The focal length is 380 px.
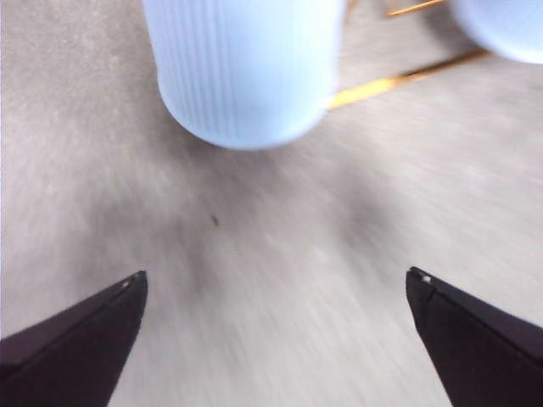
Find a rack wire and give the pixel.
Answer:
(399, 80)

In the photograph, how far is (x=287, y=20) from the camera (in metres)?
0.124

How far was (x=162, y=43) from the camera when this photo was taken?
144 millimetres

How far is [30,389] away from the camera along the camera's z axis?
77mm

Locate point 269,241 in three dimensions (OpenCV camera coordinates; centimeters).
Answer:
(-0.5, 2.1, 21.8)

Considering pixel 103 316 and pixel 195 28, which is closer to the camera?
pixel 103 316

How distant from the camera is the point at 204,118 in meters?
0.169

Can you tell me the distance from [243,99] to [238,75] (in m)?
0.013

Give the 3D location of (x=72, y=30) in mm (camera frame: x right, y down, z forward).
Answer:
(-126, -107, 237)

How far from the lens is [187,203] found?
8.66 inches

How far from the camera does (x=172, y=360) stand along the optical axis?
203 millimetres

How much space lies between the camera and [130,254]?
213mm

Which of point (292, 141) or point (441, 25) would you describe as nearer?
point (292, 141)

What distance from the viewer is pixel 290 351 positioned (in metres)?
0.207

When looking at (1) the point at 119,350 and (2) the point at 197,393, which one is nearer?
(1) the point at 119,350

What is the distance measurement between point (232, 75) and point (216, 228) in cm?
10.0

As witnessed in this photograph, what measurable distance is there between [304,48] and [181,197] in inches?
4.53

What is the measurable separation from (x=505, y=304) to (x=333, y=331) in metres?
0.099
